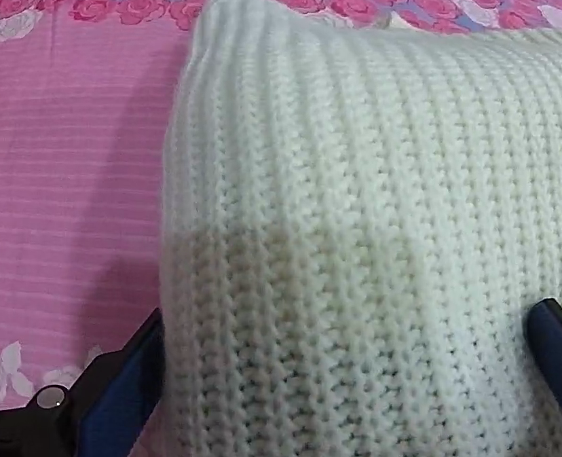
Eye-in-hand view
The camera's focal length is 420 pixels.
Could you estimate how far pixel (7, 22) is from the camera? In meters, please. 0.206m
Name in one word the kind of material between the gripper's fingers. Knitwear
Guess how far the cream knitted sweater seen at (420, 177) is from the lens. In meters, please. 0.101m
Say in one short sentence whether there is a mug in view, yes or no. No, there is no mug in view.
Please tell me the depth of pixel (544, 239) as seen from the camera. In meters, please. 0.102m
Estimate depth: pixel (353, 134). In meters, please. 0.103m
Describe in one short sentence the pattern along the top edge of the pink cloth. It has a floral pattern of pink and white flowers.
